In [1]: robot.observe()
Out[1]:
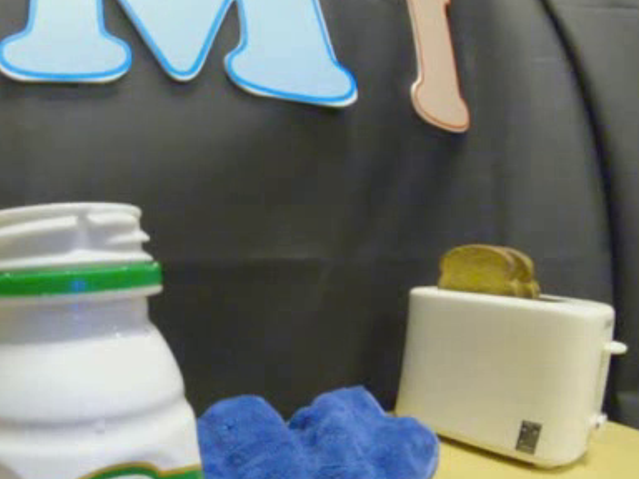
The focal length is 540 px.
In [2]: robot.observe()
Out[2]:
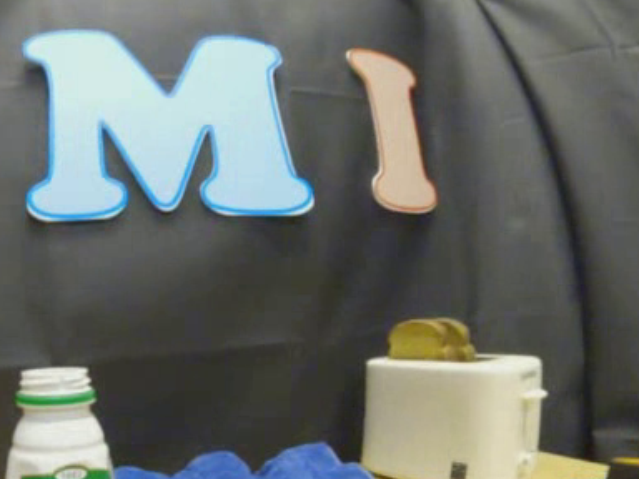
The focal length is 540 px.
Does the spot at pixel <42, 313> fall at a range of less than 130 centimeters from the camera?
Yes
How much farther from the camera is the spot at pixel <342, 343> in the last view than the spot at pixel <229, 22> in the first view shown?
22.5 centimeters
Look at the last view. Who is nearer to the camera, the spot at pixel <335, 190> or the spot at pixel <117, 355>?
The spot at pixel <117, 355>
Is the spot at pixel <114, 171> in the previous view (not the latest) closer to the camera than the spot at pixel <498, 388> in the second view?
Yes
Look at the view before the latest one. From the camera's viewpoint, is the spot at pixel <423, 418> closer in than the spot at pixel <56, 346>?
No
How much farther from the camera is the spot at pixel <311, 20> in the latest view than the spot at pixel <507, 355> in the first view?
36.3 centimeters
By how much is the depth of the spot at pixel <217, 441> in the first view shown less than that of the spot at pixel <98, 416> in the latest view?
15.7 centimeters
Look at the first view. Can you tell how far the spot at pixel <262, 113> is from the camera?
54.7 centimeters
